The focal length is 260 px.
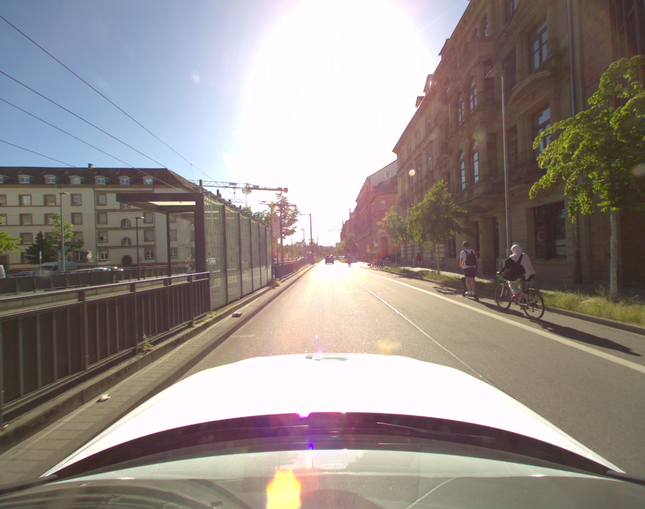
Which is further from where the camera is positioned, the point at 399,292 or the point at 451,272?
the point at 451,272

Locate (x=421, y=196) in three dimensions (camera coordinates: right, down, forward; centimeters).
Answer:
(1058, -613, 2771)

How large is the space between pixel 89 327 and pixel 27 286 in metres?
14.9

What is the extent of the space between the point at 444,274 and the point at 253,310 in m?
13.3

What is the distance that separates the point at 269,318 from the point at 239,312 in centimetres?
73

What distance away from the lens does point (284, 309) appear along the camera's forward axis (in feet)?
24.7

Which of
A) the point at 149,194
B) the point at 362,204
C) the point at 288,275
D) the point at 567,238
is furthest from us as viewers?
the point at 362,204

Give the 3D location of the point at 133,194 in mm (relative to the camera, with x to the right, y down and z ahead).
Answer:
(-4137, -1307, 5705)

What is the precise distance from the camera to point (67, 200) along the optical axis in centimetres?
4386

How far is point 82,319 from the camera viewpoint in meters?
2.71

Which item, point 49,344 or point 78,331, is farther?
point 78,331

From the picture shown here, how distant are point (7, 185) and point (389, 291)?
209 feet

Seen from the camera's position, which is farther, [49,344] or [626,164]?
[626,164]

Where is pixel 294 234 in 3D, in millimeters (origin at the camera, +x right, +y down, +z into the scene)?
(-2024, -1437, 18870)

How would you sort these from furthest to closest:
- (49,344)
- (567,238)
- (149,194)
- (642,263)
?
(567,238)
(642,263)
(149,194)
(49,344)

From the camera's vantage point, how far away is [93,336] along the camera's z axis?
282 centimetres

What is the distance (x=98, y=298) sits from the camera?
2867 millimetres

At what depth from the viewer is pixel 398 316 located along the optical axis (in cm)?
646

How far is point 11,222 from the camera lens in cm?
4294

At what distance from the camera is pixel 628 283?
8.98 m

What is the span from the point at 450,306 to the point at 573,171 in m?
5.19

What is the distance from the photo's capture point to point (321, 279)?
57.5ft

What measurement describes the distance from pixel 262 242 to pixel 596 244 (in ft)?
42.5
